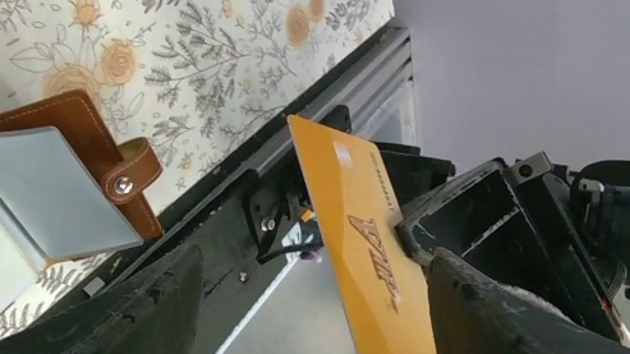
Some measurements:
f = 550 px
Looking from the camera, should the label 'the yellow card at (378, 275) is on the right of the wallet' be rejected?
No
If the camera moved only as far as the yellow card at (378, 275) is away, would it still fall short of the wallet?
Yes
From which side of the photo should a sideways-moving cover start so that the wallet stays visible longer than the yellow card at (378, 275), right or left?
Right
